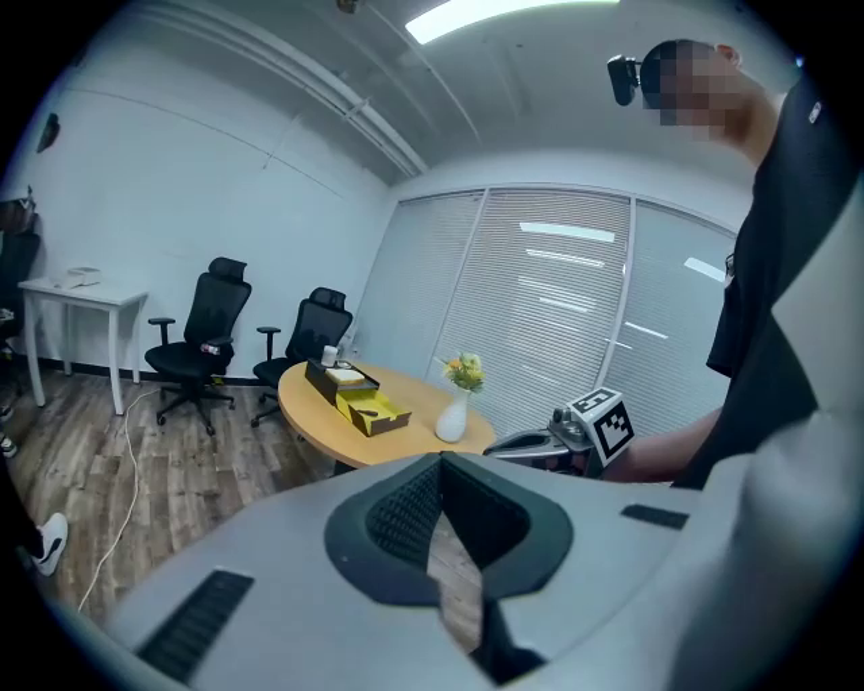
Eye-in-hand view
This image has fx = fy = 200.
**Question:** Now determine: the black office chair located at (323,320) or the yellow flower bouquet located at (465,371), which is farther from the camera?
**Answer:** The black office chair.

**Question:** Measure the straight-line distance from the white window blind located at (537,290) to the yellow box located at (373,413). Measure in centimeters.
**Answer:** 115.3 cm.

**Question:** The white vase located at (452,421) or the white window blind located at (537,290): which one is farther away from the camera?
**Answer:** The white window blind.

